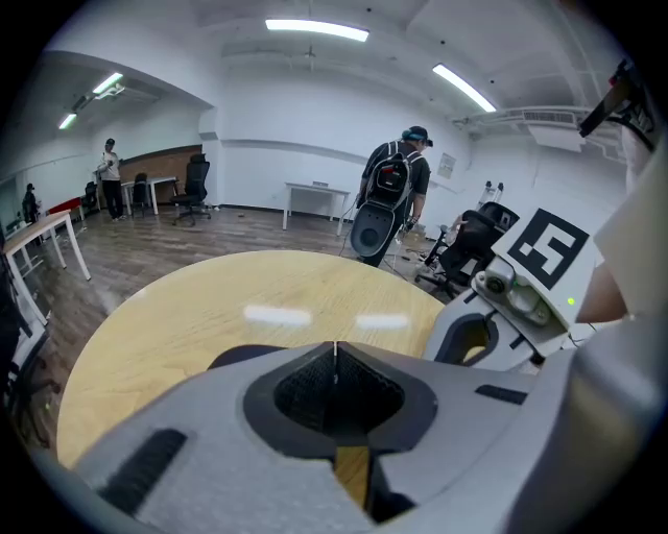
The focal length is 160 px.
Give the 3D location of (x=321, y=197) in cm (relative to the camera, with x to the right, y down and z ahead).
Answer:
(-27.3, -146.0, 329.4)

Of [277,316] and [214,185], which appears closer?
[277,316]

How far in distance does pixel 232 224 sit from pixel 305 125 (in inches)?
92.73

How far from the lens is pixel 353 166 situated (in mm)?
3000

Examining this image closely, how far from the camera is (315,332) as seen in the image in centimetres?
18.6

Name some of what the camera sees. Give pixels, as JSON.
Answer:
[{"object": "case", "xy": [239, 357]}, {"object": "backpack", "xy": [395, 184]}]

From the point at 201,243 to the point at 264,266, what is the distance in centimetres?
215.0

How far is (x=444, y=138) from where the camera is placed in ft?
8.78

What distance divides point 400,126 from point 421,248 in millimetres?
2701

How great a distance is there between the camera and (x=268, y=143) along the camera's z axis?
2583 millimetres

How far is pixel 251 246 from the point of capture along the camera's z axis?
188.8 cm

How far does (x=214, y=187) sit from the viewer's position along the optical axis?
2.79 meters

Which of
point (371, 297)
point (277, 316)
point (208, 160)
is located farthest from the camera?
point (208, 160)

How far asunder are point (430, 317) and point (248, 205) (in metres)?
3.91

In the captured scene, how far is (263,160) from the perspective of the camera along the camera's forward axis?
2.75 metres

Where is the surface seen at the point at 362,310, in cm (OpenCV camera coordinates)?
(4.4, 7.2, 23.6)

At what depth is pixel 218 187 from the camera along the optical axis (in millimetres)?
2868

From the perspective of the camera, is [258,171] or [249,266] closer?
[249,266]
